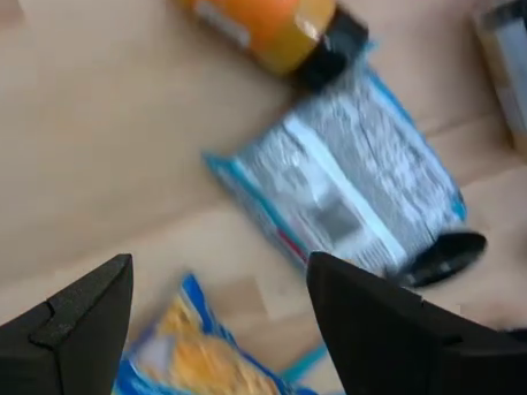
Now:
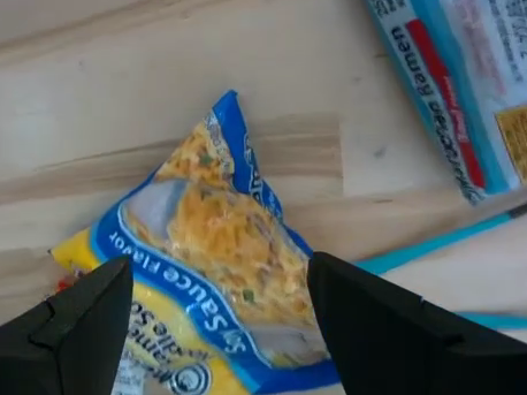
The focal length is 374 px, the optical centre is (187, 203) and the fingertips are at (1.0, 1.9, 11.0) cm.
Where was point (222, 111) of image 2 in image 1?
[188, 286]
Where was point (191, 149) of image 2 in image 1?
[174, 313]
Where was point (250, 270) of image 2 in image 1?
[224, 383]
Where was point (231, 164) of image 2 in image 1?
[200, 318]
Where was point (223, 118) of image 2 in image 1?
[189, 291]
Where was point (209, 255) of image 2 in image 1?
[198, 379]
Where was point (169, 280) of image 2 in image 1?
out of view
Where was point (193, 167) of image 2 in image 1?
[178, 325]
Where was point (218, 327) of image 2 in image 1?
out of view
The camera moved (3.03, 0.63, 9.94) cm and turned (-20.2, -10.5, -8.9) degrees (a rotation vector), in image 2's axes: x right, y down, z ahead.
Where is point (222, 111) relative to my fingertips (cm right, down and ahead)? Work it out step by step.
Same point in image 1: (188, 286)
Lens distortion: small
Corrected for the turn = (188, 286) rotated by (20.2, 10.5, 8.9) degrees = (255, 158)
Shift in y = 158 − 111 = 47 px
Pixels from centre = 158 − 203 = -45 px
Depth = (focal length × move down − pixels from centre × move ahead) / shift = (374 × 0.63 − (-45) × 9.94) / 47 = (235.62 − (-447.3)) / 47 = 682.92 / 47 = 14.5 cm
Right of the camera = (x − centre x) × depth / focal length = (222 − 187) × 14.5 / 374 = 1.4 cm
Down from the camera = (y − centre y) × depth / focal length = (111 − 203) × 14.5 / 374 = -3.6 cm
From the fingertips = (right, down, depth) − fingertips = (1.4, -3.6, 14.5) − (1.0, 1.9, 11.0) = (0.4, -5.5, 3.5) cm
Between the fingers? no
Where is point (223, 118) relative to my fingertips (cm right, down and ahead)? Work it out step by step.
Same point in image 1: (189, 291)
Lens distortion: small
Corrected for the turn = (189, 291) rotated by (20.2, 10.5, 8.9) degrees = (255, 162)
Shift in y = 162 − 118 = 44 px
Pixels from centre = 162 − 203 = -41 px
Depth = (focal length × move down − pixels from centre × move ahead) / shift = (374 × 0.63 − (-41) × 9.94) / 44 = (235.62 − (-407.54)) / 44 = 643.16 / 44 = 14.6 cm
Right of the camera = (x − centre x) × depth / focal length = (223 − 187) × 14.6 / 374 = 1.4 cm
Down from the camera = (y − centre y) × depth / focal length = (118 − 203) × 14.6 / 374 = -3.3 cm
From the fingertips = (right, down, depth) − fingertips = (1.4, -3.3, 14.6) − (1.0, 1.9, 11.0) = (0.4, -5.2, 3.6) cm
Between the fingers? no
